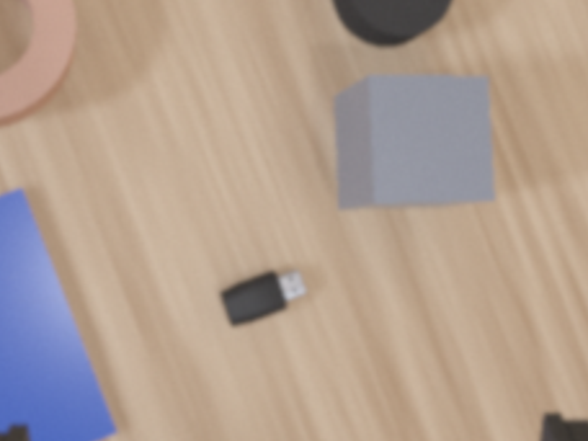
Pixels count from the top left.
The camera's distance to the cube located at (413, 143) comes out to 26.4 cm.
From the viewpoint of this photo, the plug located at (261, 295) is 28.1 cm away.
Measured from the camera, the spot at (158, 434) is 28.0 cm away.
